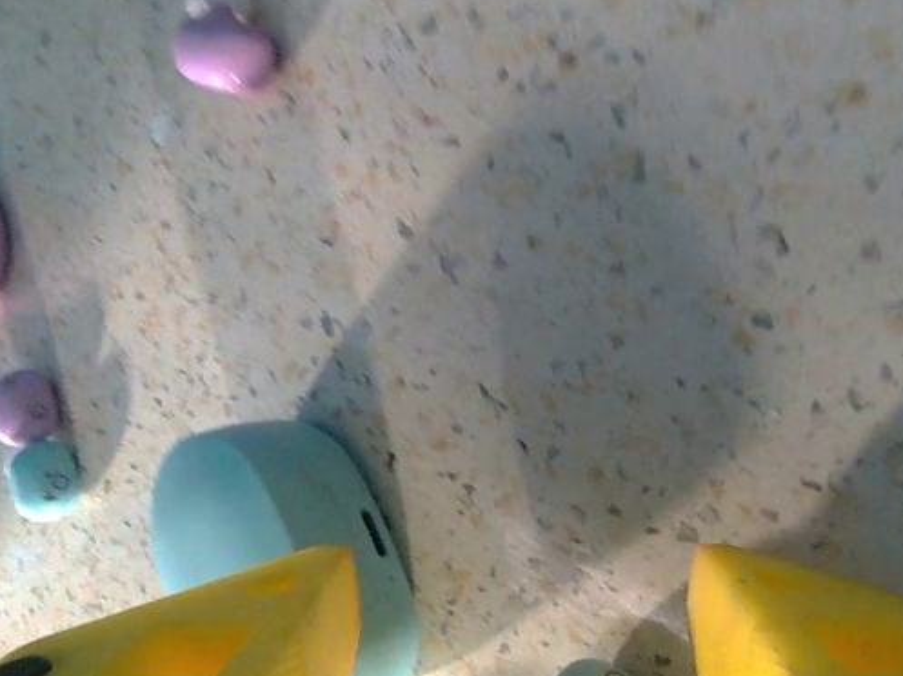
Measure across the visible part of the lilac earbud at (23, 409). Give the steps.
Real size ≈ 2.0 cm
Endpoints: (10, 373), (35, 441)
Size in the image = √((35 − 10)² + (441 − 373)²) = 72 px
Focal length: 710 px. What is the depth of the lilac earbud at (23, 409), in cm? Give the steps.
Depth = focal length × real size / size in the image = 710 × 2.0 / 72 = 19.7 cm
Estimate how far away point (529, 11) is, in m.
0.111
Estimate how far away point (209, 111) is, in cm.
15.7
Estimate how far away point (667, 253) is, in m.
0.100
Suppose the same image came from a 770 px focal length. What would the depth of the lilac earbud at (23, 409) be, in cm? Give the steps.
Depth = focal length × real size / size in the image = 770 × 2.0 / 72 = 21.4 cm
